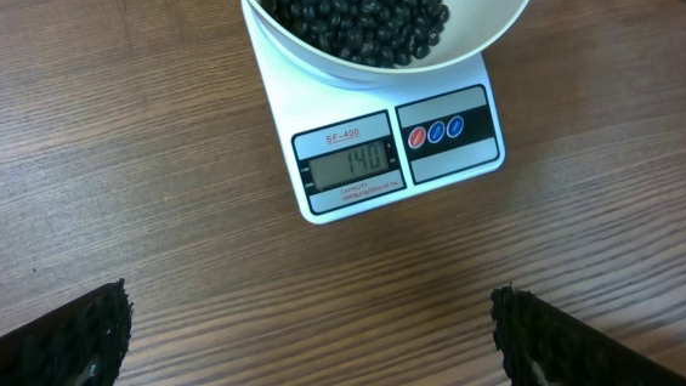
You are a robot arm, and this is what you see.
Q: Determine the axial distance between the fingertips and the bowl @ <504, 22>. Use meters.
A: The bowl @ <504, 22> lies ahead of the gripper tips, along the gripper axis, by 0.132 meters.
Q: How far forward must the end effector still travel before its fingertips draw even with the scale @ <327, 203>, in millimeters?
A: The approach depth from the fingertips to the scale @ <327, 203> is about 154 millimeters.
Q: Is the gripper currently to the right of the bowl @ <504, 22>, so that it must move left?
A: Nope
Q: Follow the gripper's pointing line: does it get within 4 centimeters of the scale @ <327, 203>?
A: Nope
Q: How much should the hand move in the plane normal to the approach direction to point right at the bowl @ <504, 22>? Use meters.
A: Aligning the claw with the bowl @ <504, 22> in gripper coordinates takes 0.090 meters to the right and 0.052 meters up.
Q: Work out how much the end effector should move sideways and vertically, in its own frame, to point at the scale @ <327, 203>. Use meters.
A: The in-plane displacement from the gripper axis to the scale @ <327, 203> amounts to 0.004 meters to the right and 0.064 meters down.
